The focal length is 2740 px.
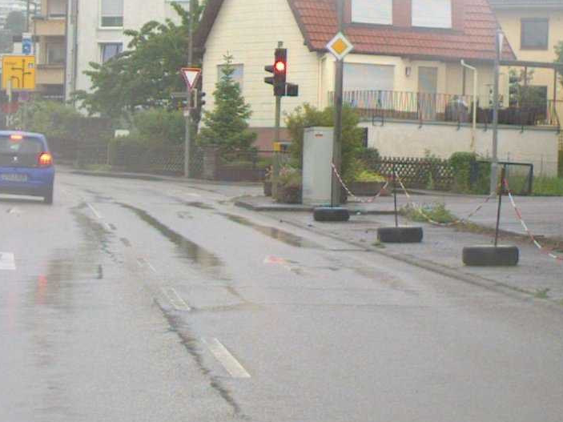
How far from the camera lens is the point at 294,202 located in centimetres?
5325

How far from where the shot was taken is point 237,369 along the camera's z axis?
56.8 ft

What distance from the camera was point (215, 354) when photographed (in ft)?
59.7

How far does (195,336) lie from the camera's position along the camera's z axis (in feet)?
64.3

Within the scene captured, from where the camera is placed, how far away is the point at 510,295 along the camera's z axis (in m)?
25.3
